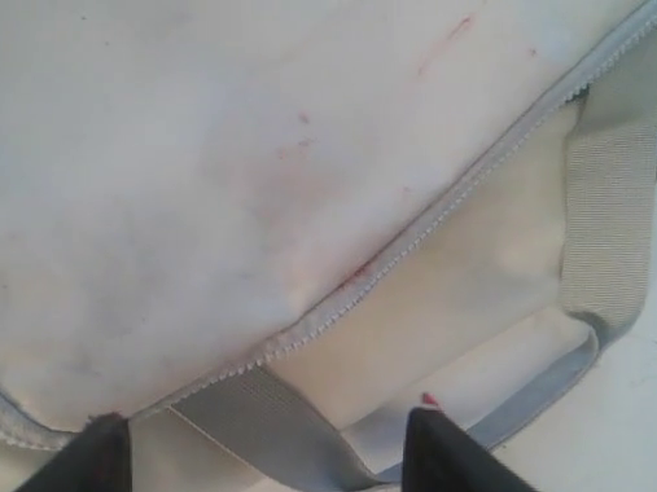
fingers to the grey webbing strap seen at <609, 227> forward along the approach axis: 17 cm
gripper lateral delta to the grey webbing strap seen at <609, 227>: Right 15 cm
